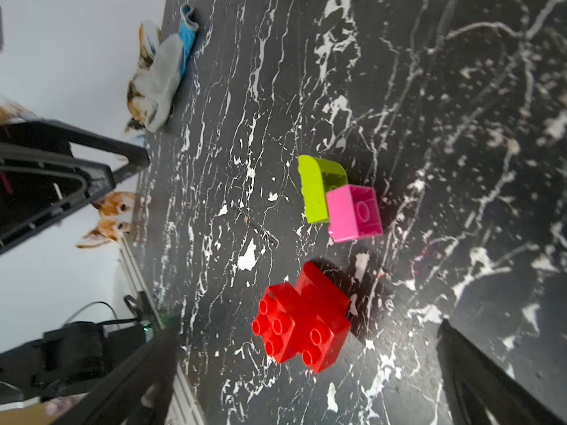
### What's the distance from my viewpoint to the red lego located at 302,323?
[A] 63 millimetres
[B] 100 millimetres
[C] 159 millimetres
[C] 159 millimetres

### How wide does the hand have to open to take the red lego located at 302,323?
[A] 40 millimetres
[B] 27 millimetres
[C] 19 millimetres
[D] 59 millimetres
[D] 59 millimetres

